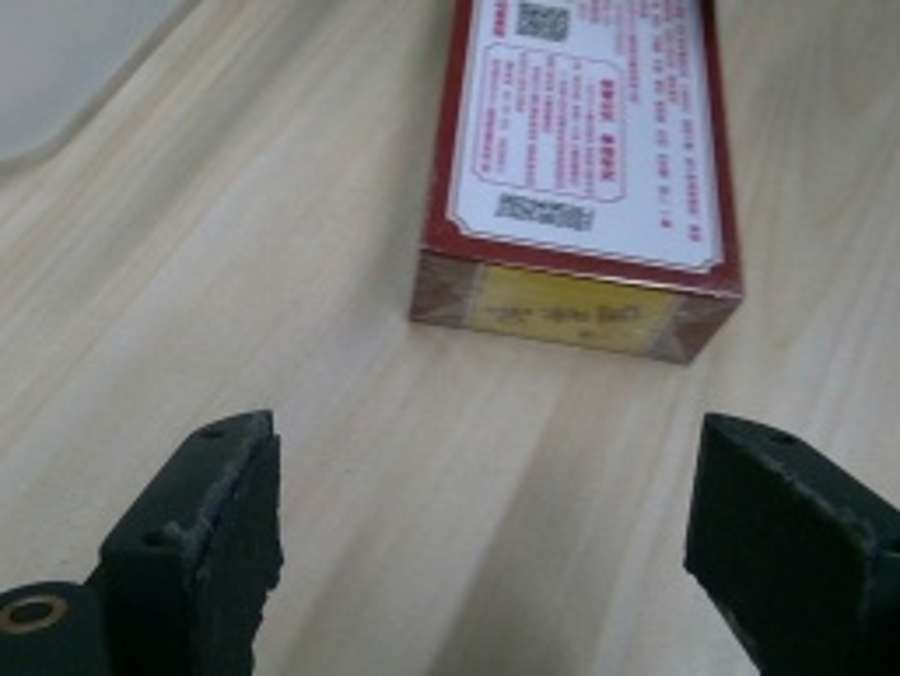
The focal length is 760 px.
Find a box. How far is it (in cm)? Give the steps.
Position in the image: (576, 243)
Edges: (439, 143), (730, 186)
Size in the image = √((730 − 439)² + (186 − 143)²) = 294 px
True size ≈ 5.6 cm
Depth = focal length × true size ÷ size in the image = 760 × 5.6 ÷ 294 = 14.5 cm
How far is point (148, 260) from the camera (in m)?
0.154
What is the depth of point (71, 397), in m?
0.140
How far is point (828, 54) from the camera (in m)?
0.205
